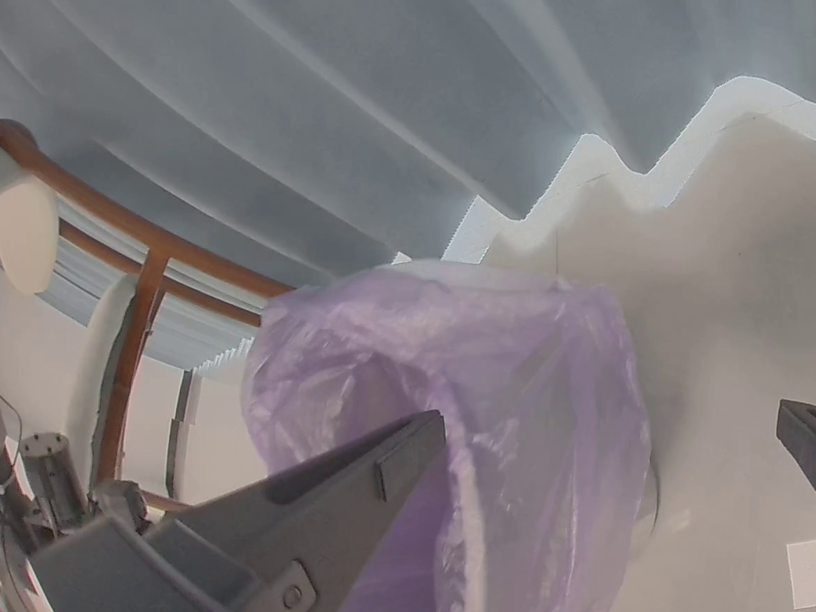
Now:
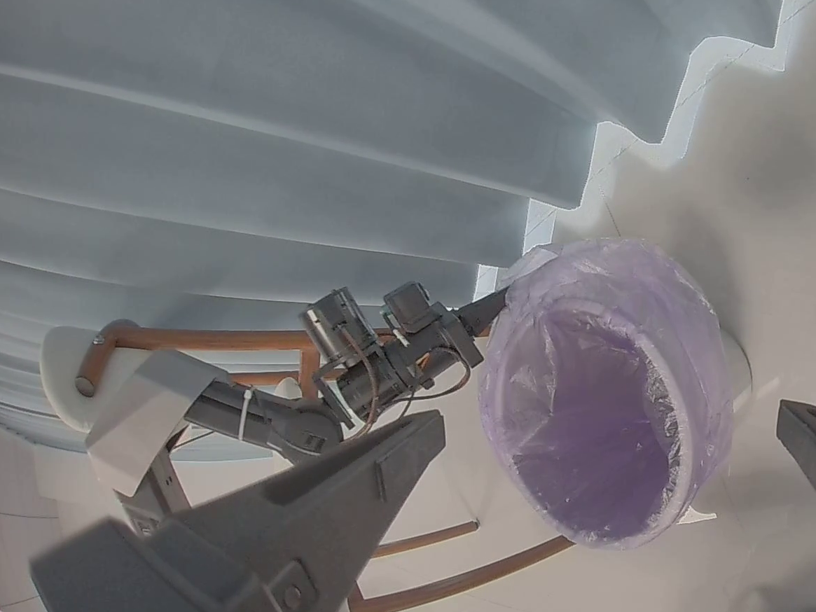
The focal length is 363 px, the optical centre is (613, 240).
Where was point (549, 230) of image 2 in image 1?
[486, 240]
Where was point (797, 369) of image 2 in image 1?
[723, 529]
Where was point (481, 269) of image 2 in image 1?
[397, 254]
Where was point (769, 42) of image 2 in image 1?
[814, 100]
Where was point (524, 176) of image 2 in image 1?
[470, 159]
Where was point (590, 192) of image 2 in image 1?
[542, 211]
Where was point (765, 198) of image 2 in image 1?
[753, 287]
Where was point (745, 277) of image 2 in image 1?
[694, 383]
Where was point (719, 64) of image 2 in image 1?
[747, 113]
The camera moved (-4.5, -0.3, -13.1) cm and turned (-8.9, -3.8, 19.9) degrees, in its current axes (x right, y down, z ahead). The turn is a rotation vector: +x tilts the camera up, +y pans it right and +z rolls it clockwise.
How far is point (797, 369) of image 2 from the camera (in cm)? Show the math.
Match in image 1: (723, 529)
Lens distortion: too large to triangulate
Estimated depth ≈ 40.8 cm
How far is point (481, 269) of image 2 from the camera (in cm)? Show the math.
Match in image 1: (397, 254)
Lens distortion: too large to triangulate
Estimated depth ≈ 69.0 cm
